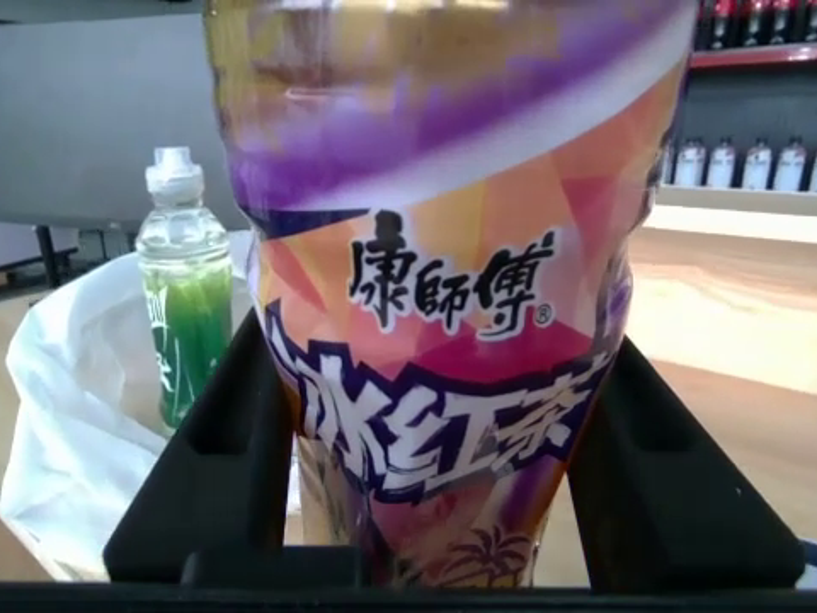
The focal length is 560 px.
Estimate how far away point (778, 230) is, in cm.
49.3
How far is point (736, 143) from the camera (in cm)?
184.2
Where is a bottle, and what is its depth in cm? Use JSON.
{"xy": [181, 237], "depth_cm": 37.0}
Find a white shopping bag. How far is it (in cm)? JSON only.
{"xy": [89, 443], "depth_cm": 37.4}
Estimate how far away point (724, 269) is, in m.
0.528
